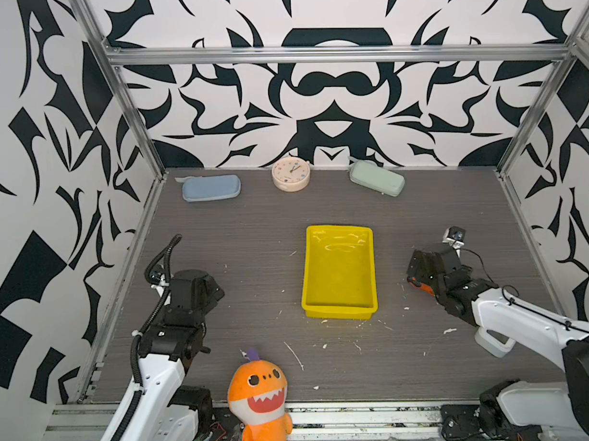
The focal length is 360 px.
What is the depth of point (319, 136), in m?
1.177
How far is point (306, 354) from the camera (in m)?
0.856
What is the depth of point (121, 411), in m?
0.476
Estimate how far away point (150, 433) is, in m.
0.496
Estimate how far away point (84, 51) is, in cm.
89.2
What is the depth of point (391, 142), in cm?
120.1
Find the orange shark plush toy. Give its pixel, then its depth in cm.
(257, 390), 72.3 cm
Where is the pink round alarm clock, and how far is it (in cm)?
(290, 175), 118.6 cm
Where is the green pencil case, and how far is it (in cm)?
(367, 173), 119.5 cm
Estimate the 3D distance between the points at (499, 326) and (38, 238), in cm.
88.7
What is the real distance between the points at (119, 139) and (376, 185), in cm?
78.8
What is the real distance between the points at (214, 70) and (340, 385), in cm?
86.7
